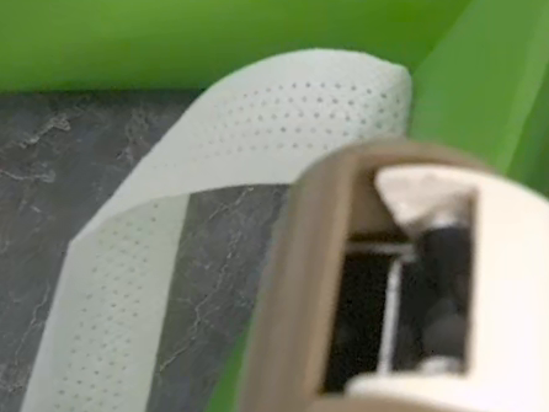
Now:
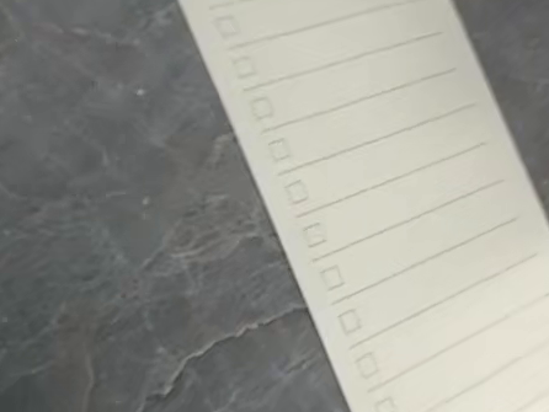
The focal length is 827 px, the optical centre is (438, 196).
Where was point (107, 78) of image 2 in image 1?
hidden
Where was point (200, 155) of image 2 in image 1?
hidden
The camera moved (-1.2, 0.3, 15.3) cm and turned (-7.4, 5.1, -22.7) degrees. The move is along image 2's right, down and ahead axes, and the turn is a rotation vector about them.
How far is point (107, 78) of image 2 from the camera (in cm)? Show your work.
Same point in image 1: hidden, so can't triangulate
Depth ≈ 17.7 cm
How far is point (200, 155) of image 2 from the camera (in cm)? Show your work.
Same point in image 1: hidden, so can't triangulate
Depth ≈ 18.1 cm
